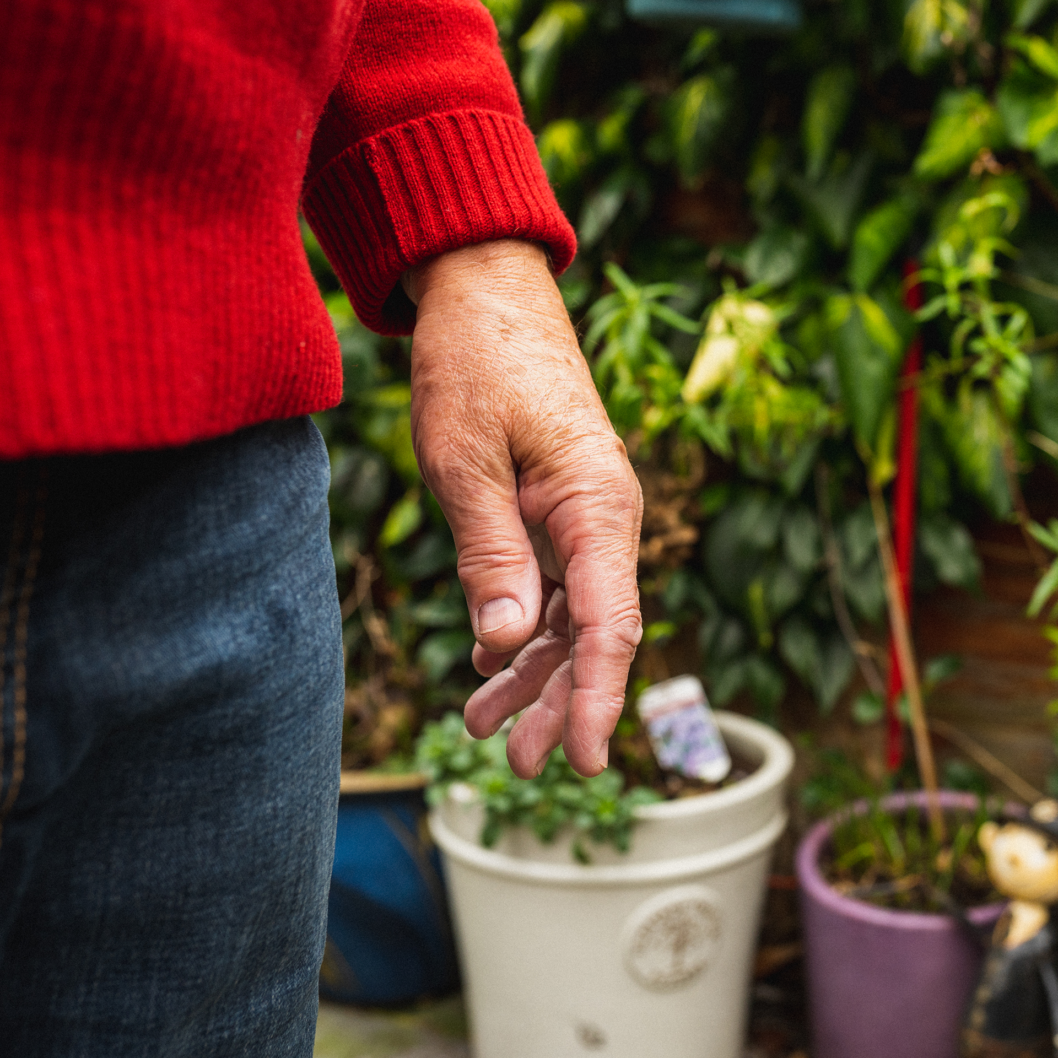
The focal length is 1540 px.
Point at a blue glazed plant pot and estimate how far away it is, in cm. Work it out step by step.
Location: (385, 899)
Endpoints: (381, 777), (389, 1005)
Apparent span = √((389 − 381)² + (1005 − 777)²) = 228 px
Physical span ≈ 19.0 cm
Depth = focal length × physical span / apparent span = 1540 × 19.0 / 228 = 128.3 cm
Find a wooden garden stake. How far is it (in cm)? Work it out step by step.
Location: (906, 661)
Endpoints: (868, 477), (940, 842)
Apparent span = √((940 − 868)² + (842 − 477)²) = 372 px
Physical span ≈ 28.0 cm
Depth = focal length × physical span / apparent span = 1540 × 28.0 / 372 = 115.9 cm
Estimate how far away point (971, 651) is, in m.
1.25
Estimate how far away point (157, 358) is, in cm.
49.5
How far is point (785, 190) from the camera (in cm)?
123.6
